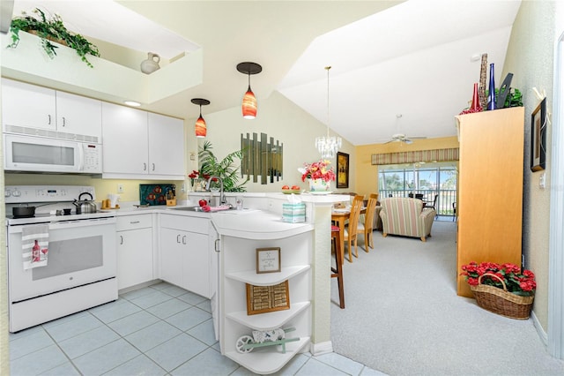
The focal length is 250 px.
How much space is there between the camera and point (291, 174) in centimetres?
573

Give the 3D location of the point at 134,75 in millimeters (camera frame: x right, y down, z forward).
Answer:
(-1710, -1302, 2900)

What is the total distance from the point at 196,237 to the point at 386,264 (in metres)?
2.71

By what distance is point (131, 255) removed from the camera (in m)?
2.86

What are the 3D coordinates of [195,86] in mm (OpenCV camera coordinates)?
(-876, -1028, 2527)

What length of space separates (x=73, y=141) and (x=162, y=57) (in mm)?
1913

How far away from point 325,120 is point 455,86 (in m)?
2.97

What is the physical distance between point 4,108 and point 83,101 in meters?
0.60

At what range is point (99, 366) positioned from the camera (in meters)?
1.76

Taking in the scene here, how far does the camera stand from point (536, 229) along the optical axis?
219 centimetres

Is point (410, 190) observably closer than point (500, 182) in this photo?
No

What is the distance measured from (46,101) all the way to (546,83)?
176 inches

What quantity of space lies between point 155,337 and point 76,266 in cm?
111

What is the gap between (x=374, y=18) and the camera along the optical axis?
3221 mm

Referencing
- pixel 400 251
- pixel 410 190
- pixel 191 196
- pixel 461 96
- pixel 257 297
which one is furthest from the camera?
pixel 410 190

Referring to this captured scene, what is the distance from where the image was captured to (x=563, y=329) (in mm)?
1726

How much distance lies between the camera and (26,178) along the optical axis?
2.57m

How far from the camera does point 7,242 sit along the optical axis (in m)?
2.05

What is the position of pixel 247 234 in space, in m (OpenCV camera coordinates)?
(-0.21, 0.29, 1.54)

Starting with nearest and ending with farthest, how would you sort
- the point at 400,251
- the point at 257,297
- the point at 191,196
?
the point at 257,297 < the point at 191,196 < the point at 400,251

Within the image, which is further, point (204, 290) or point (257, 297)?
point (204, 290)

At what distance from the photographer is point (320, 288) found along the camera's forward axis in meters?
1.88

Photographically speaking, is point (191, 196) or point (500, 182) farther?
point (191, 196)
